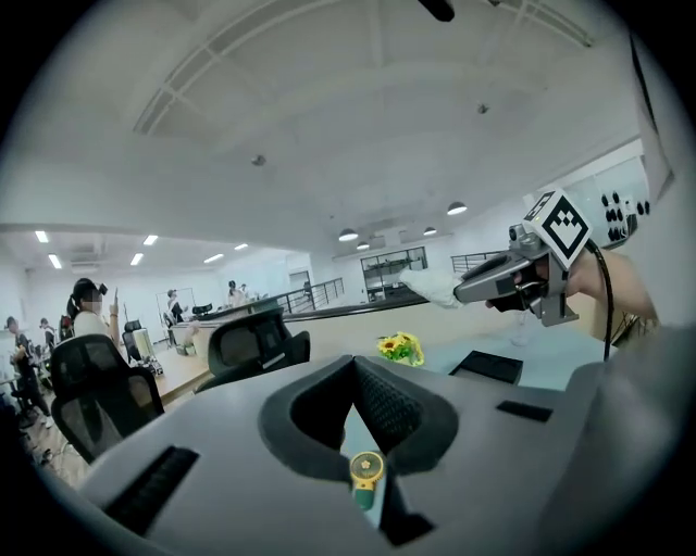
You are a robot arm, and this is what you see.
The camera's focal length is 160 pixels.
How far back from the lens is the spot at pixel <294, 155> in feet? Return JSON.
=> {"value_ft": 8.2}
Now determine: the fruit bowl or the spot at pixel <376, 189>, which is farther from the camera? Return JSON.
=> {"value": null}
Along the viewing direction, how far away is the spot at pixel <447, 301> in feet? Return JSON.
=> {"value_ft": 0.7}
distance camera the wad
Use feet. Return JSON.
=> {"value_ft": 0.7}
